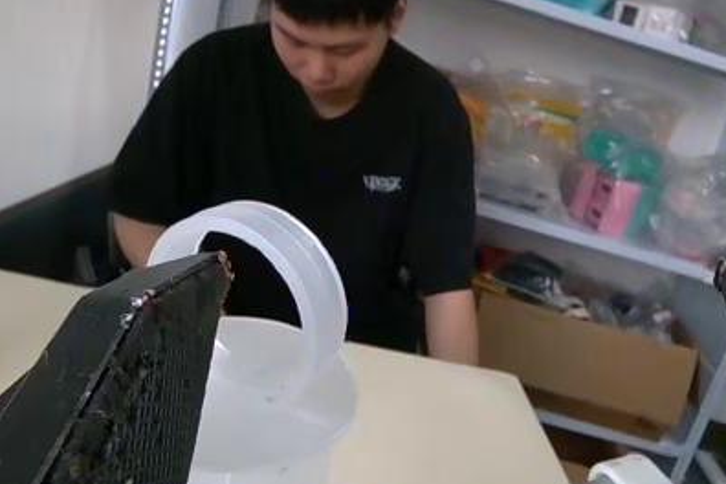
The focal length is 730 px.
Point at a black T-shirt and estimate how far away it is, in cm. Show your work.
Position in the image: (305, 147)
Opposite edges: (165, 79), (472, 244)
Apparent size = sqrt((472 - 165)^2 + (244 - 79)^2) = 349 px
Actual size ≈ 48.3 cm
Distance from the camera = focal length * actual size / apparent size = 730 * 48.3 / 349 = 101.0 cm
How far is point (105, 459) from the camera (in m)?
0.065
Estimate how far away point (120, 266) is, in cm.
103.1
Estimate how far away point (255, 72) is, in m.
0.967
